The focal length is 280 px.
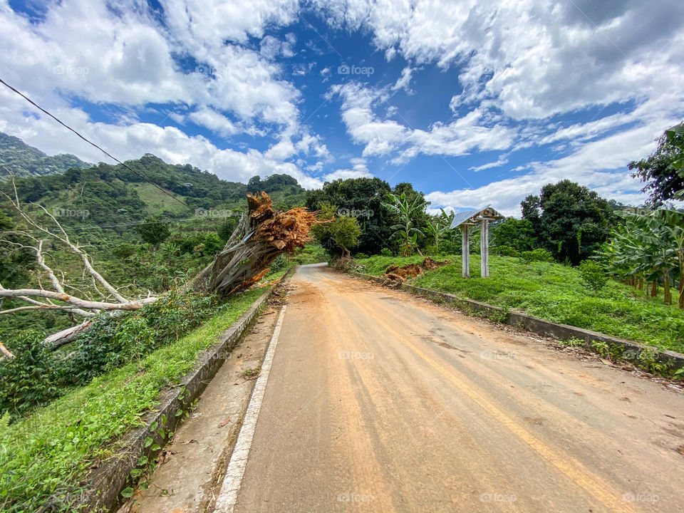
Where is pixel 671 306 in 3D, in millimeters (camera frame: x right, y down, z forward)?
(8470, 1273, 7316)

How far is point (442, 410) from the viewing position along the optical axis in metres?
2.83

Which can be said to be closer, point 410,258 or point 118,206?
point 410,258

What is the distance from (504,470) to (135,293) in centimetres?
1409

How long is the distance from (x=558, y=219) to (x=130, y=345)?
1141 inches

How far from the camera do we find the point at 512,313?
588 centimetres

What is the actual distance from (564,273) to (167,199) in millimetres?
63290

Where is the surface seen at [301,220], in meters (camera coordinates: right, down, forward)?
(-1.33, -1.19, 9.38)

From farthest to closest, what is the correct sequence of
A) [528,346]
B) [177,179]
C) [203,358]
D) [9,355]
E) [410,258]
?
[177,179] > [410,258] > [9,355] > [528,346] > [203,358]

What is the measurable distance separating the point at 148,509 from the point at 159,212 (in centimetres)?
5439

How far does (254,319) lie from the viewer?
709 cm

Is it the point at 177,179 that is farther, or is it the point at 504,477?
the point at 177,179

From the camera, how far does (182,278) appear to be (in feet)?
29.4

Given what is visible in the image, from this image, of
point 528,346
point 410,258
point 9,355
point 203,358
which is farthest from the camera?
point 410,258

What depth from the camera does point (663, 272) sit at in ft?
29.2

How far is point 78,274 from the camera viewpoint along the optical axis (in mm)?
14219

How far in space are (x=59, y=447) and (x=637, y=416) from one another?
4848mm

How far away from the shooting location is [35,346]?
17.2ft

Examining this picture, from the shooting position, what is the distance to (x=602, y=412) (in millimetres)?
2760

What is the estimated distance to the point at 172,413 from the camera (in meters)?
2.77

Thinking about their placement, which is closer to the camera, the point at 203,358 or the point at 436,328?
the point at 203,358

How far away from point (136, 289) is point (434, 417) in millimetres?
13604

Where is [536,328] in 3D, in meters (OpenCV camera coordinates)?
(3.64, 1.35, 5.31)
